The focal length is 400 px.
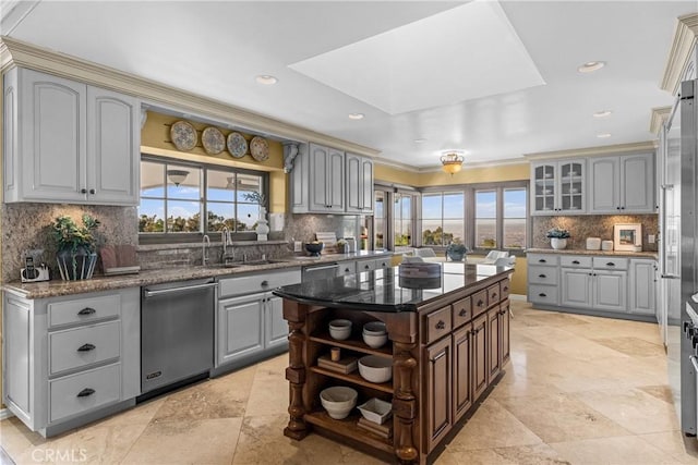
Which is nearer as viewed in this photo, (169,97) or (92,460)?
(92,460)

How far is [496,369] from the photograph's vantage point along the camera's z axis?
3.23 m

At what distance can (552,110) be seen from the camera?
4.06 metres

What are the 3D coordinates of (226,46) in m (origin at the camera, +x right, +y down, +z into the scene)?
(-0.79, -1.20, 2.59)

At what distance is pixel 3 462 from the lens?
88.8 inches

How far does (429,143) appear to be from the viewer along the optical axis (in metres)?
5.58

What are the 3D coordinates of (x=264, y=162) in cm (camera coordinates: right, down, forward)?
(-99, -81, 471)

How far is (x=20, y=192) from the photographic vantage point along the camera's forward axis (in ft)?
8.52

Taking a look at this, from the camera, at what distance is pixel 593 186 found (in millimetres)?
5992

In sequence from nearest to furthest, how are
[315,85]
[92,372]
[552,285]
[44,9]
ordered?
[44,9] < [92,372] < [315,85] < [552,285]

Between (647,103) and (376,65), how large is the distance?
265 cm

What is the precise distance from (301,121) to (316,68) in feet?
4.08

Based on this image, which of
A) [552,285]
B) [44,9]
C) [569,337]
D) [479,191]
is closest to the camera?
[44,9]

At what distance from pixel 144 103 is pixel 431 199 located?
579 cm

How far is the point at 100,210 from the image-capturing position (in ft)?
10.5

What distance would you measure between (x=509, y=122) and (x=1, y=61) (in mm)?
4468

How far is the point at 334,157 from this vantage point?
5.30 meters

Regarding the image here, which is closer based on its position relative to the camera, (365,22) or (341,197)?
(365,22)

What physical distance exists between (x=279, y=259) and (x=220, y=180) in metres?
1.10

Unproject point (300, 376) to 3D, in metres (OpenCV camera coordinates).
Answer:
(-0.29, 0.86, 2.40)

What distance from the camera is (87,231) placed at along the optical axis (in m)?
3.02

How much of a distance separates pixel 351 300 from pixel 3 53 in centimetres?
272
